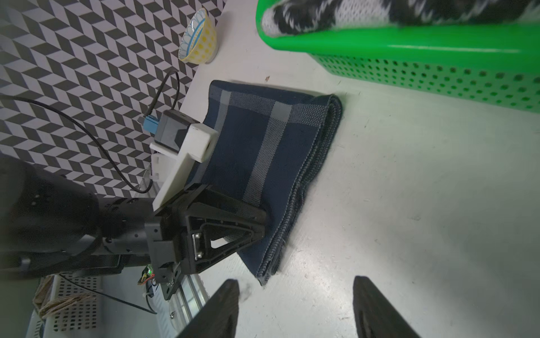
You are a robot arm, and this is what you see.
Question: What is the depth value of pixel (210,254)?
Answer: 20.2 cm from the camera.

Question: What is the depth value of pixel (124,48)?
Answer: 46.4 cm from the camera.

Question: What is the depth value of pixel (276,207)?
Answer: 22.8 cm from the camera.

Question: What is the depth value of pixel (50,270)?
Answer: 22.3 cm from the camera.

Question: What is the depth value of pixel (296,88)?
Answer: 26.0 cm from the camera.

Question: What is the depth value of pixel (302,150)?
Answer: 21.9 cm from the camera.

